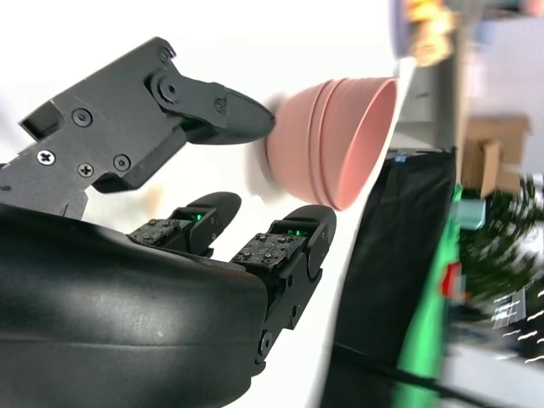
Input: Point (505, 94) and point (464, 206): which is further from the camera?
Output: point (505, 94)
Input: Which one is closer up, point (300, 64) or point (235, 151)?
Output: point (235, 151)
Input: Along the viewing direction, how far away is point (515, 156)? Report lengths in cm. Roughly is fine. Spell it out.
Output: one hundred ninety-seven centimetres
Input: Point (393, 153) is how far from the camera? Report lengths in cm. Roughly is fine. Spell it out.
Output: one hundred thirteen centimetres
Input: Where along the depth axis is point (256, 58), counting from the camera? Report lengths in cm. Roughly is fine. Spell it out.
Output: thirty-one centimetres
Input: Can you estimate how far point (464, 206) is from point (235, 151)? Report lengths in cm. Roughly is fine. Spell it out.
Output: ninety-one centimetres
